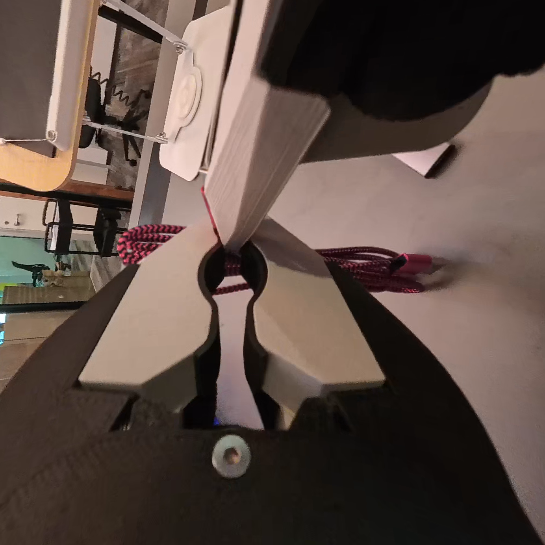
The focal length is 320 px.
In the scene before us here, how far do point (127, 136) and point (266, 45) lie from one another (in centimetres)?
303.2

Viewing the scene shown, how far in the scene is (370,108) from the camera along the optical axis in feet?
0.201

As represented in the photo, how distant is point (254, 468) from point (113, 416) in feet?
0.089

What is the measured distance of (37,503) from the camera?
0.147 ft

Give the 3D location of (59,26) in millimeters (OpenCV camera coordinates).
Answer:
(-222, -257, 277)

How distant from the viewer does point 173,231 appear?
12.8cm

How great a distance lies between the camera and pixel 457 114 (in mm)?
74

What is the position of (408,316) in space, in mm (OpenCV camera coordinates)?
(82, 24, 212)

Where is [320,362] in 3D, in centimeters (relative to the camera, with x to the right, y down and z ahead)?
(0.9, 1.8, 7.2)

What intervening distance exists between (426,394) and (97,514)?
0.059 meters

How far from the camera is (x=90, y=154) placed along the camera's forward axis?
3.406 metres

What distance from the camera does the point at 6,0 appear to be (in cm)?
28.8

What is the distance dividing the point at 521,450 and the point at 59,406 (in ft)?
0.662

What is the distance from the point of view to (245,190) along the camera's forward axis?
74 millimetres

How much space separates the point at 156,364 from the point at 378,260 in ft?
0.446

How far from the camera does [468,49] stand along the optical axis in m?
0.052

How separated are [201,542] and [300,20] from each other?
0.231 ft

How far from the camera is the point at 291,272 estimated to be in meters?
0.094
